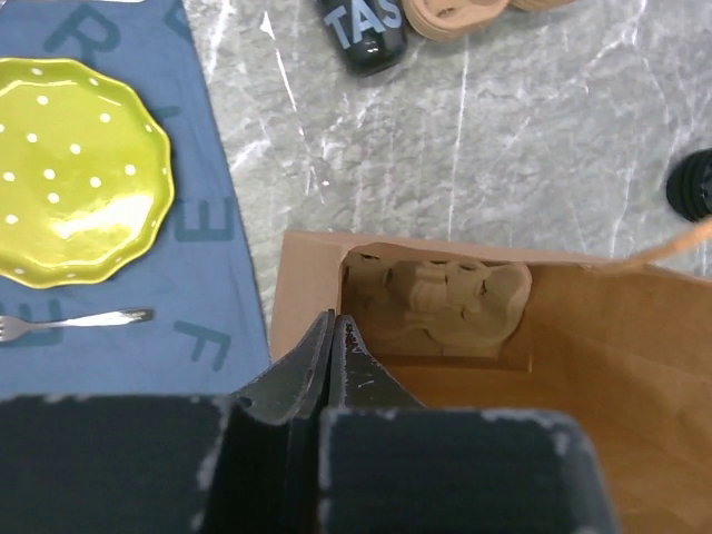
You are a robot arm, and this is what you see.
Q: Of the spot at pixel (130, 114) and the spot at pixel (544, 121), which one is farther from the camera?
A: The spot at pixel (544, 121).
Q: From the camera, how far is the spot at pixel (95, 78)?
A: 374 millimetres.
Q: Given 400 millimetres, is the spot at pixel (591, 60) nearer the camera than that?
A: No.
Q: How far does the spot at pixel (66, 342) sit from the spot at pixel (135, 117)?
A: 216 millimetres.
